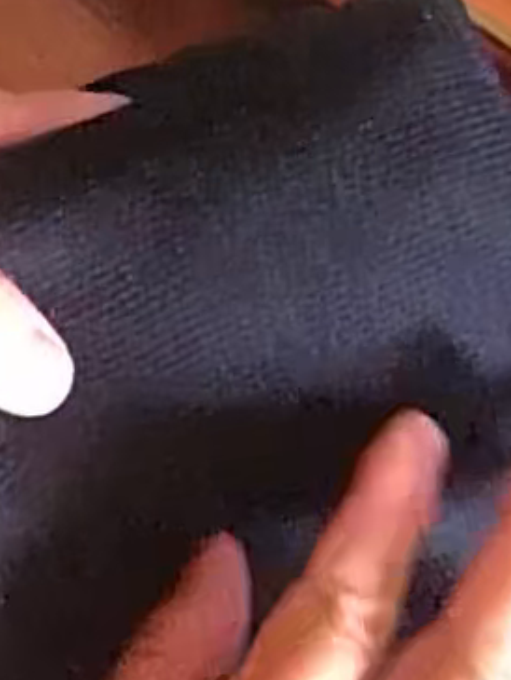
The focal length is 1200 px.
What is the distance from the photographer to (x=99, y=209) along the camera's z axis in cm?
24.5

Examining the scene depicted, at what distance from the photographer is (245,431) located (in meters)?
0.263

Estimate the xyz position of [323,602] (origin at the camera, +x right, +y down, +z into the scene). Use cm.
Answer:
(1.3, 4.9, 22.8)

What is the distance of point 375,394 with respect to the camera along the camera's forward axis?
261 millimetres

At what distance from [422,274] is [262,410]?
0.045 m

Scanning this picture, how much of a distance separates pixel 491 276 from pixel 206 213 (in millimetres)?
66

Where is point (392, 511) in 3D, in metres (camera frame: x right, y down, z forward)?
(0.026, 0.033, 0.234)

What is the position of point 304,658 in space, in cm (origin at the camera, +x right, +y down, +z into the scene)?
(0.9, 5.8, 22.4)

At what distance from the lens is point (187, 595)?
260 millimetres

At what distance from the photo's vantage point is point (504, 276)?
10.47 inches

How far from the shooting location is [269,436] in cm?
26.3

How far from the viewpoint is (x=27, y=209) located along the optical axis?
0.246 meters

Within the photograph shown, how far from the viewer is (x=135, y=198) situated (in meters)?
0.244

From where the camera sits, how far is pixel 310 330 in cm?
25.6
